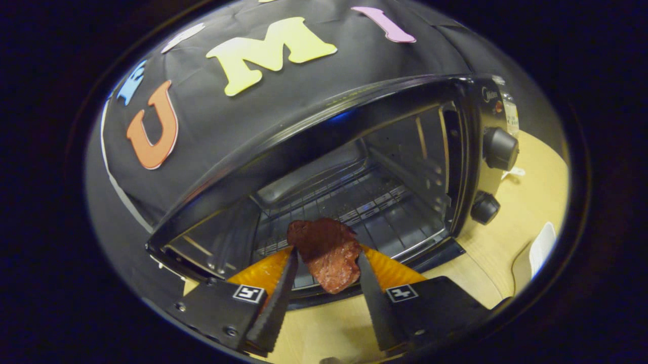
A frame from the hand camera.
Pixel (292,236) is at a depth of 16.0cm.
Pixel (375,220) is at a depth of 18.3cm.
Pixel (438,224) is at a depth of 13.8cm.
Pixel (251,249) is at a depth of 19.6cm.
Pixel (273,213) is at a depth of 27.6cm.
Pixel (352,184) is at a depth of 26.5cm.
